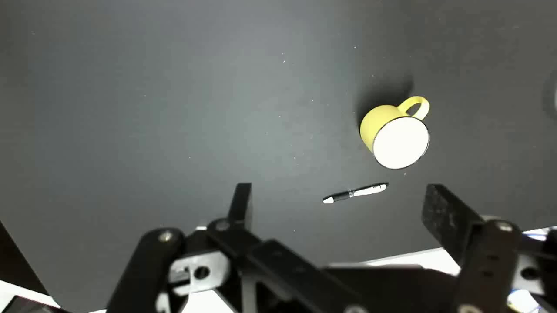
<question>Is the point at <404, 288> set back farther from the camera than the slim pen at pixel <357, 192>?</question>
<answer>Nope.</answer>
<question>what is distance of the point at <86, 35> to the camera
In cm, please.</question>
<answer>Its depth is about 49.3 cm.</answer>
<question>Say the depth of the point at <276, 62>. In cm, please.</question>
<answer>Maybe 53.6 cm.</answer>
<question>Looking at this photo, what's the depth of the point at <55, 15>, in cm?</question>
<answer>About 47.7 cm from the camera.</answer>
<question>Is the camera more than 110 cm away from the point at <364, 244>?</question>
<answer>Nope.</answer>
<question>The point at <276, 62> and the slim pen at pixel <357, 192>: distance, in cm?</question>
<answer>About 31.2 cm, straight-line.</answer>
